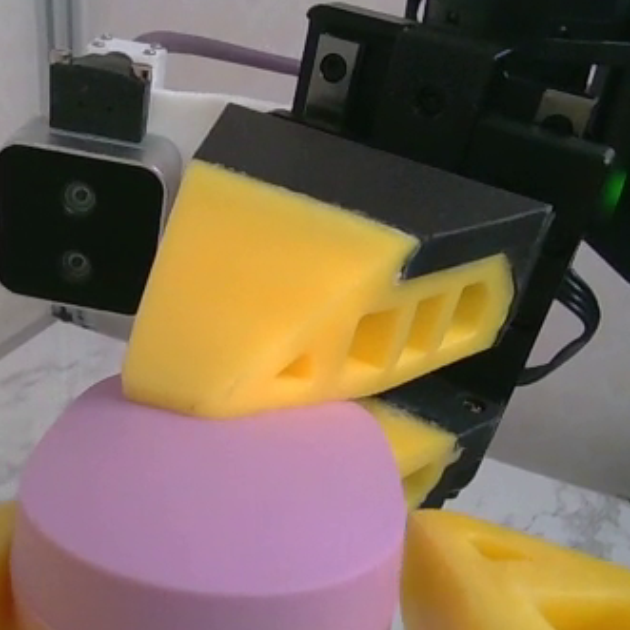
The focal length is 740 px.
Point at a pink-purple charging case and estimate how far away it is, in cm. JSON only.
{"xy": [206, 564], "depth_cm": 6.9}
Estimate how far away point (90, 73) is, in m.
0.161
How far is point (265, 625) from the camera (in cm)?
6.7
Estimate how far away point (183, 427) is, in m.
0.088
